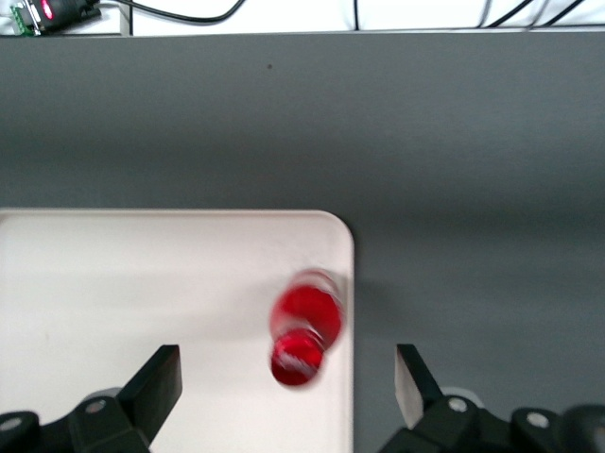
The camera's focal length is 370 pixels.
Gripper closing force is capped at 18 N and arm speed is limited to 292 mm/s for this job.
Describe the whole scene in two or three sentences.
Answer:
A white tray with a rounded corner lies on a dark grey surface, and a small clear bottle with a red label and red cap is near its right edge. Black gripper fingers reach in from the bottom corners. Black cables and a small electronic device with a glowing red light are visible along the top against a white background.
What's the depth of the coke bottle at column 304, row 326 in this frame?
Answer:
It's 20.5 cm away.
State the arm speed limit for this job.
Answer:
292 mm/s
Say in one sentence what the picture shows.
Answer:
A small bottle with a red cap and red label sits on a white tray, with two black gripper fingers at the bottom of the view.
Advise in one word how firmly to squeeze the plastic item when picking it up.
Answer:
Gently
